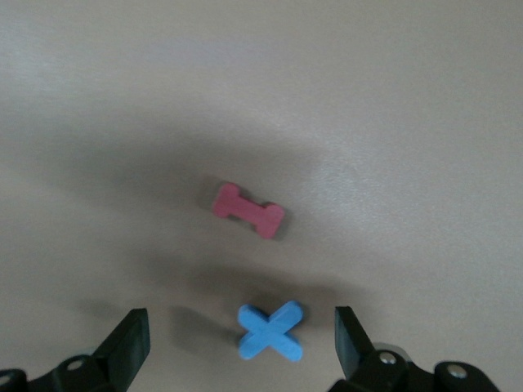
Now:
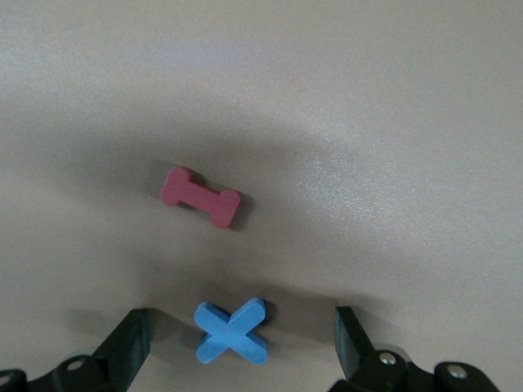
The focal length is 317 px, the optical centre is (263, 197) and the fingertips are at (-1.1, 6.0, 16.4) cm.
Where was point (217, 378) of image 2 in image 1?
[255, 373]
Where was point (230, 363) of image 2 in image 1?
[269, 360]
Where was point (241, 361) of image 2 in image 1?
[279, 358]
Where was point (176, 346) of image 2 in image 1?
[216, 343]
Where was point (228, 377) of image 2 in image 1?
[266, 373]
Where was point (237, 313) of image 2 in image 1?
[277, 314]
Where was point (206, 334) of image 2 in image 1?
[247, 333]
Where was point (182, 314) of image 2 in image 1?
[225, 314]
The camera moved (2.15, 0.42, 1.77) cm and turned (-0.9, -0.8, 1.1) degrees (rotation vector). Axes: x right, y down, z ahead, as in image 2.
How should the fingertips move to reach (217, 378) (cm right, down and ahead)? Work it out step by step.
Same point in image 1: (255, 373)
Lens distortion: small
Without the rotation = (255, 373) rotated by (0.9, 0.8, -1.1) degrees = (263, 367)
Disparity in x = 263 - 217 = 46 px
Pixels from centre = 263 - 263 = 0 px
Depth = (focal length * move right - pixels from centre * move ahead) / disparity = (317 * 2.15 - 0 * 1.77) / 46 = (681.55 - 0) / 46 = 681.55 / 46 = 14.8 cm
Right of the camera: about -2.2 cm
Down from the camera: about 8.6 cm
Offset = (right, down, depth) - fingertips = (-2.2, 8.6, 14.8) - (-1.1, 6.0, 16.4) = (-1.1, 2.6, -1.6) cm
Would the fingertips close on that exact spot? no
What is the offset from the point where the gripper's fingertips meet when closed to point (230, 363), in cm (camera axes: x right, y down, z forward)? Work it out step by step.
Same point in image 1: (269, 360)
Lens distortion: small
Without the rotation = (269, 360) rotated by (0.9, 0.8, -1.1) degrees = (276, 354)
Disparity in x = 276 - 230 = 46 px
Pixels from centre = 276 - 263 = 13 px
Depth = (focal length * move right - pixels from centre * move ahead) / disparity = (317 * 2.15 - 13 * 1.77) / 46 = (681.55 - 23.01) / 46 = 658.54 / 46 = 14.3 cm
Right of the camera = (x - centre x) * depth / focal length = (230 - 263) * 14.3 / 317 = -1.5 cm
Down from the camera = (y - centre y) * depth / focal length = (363 - 197) * 14.3 / 317 = 7.5 cm
Offset = (right, down, depth) - fingertips = (-1.5, 7.5, 14.3) - (-1.1, 6.0, 16.4) = (-0.4, 1.5, -2.1) cm
Would the fingertips close on that exact spot? maybe
